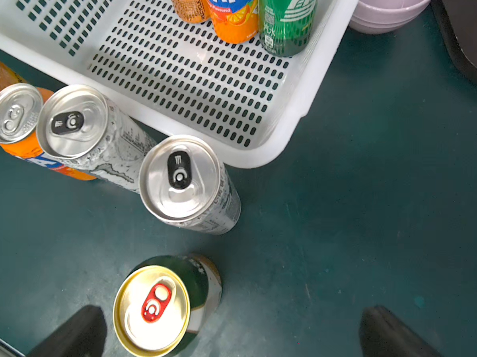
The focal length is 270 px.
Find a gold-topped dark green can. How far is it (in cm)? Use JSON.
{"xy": [163, 305], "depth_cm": 18.3}
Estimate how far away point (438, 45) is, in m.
0.34
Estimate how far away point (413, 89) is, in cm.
33.2
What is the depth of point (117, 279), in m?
0.30
